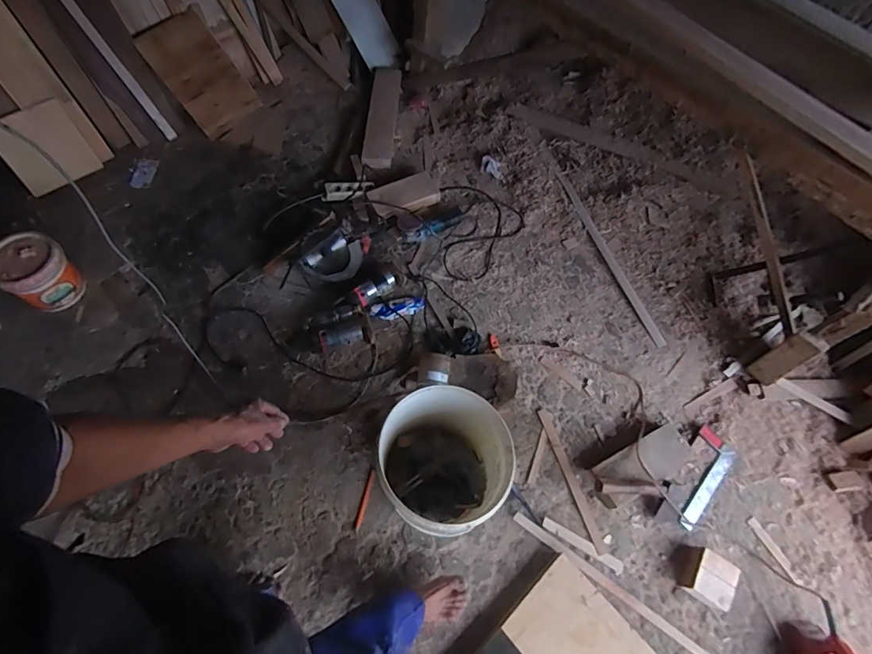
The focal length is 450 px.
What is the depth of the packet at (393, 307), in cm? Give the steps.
Opposite edges: (368, 315), (425, 302)
Actual size ~ 20.1 cm
Size in the image = sqrt((425 - 368)**2 + (315 - 302)**2) = 58 px
Depth = focal length * actual size / size in the image = 450 * 20.1 / 58 = 155.9 cm
